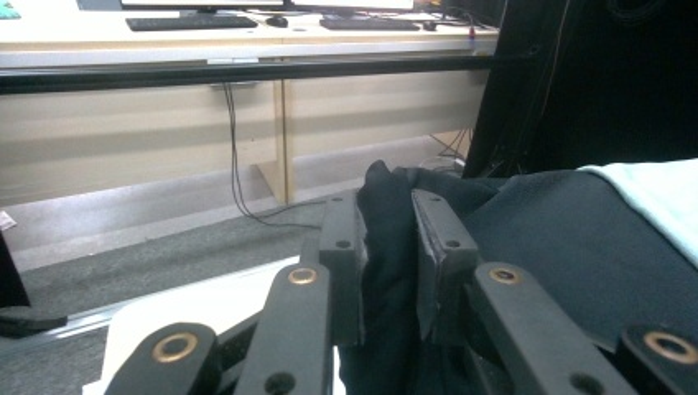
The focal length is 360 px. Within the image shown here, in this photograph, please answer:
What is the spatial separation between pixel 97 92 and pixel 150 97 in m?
0.14

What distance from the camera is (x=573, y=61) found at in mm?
1269

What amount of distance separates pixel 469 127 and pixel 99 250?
181.6 centimetres

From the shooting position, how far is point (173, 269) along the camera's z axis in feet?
4.15

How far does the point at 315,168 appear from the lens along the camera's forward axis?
6.149 ft

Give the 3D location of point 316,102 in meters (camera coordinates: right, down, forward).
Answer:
(-0.132, -0.383, 1.451)

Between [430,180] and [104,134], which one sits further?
[104,134]

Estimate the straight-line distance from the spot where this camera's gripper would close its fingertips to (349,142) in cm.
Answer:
154.3

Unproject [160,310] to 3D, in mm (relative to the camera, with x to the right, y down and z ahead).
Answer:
(-211, 126, 397)

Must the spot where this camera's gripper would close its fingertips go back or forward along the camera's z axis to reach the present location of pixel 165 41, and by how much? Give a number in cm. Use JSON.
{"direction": "forward", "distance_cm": 94.8}

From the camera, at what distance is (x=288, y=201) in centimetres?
164.1

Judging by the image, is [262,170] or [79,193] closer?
[79,193]

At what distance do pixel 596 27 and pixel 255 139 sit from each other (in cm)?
126.9

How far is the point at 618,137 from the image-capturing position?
1258 mm

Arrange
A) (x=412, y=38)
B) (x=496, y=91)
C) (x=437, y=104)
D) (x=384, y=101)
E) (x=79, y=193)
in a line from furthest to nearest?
(x=437, y=104), (x=384, y=101), (x=412, y=38), (x=496, y=91), (x=79, y=193)

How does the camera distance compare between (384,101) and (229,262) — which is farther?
(384,101)

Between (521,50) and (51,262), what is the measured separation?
1818 millimetres

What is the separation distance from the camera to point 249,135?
1371 mm

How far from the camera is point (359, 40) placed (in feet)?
4.41

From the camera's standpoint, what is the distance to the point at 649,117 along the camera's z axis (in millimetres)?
1178

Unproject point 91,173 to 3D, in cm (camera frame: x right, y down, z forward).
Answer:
(-85.2, -7.8, 117.0)

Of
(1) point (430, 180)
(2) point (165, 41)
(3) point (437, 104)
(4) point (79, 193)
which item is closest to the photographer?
(1) point (430, 180)

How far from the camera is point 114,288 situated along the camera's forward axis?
3.848 ft

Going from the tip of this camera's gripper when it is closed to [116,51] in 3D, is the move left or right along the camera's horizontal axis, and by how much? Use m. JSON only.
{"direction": "left", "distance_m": 0.666}

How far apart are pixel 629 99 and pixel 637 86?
4.5 centimetres

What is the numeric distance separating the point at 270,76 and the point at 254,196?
2.696 ft

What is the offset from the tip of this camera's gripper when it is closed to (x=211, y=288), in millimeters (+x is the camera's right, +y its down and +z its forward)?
(-174, 102, 312)
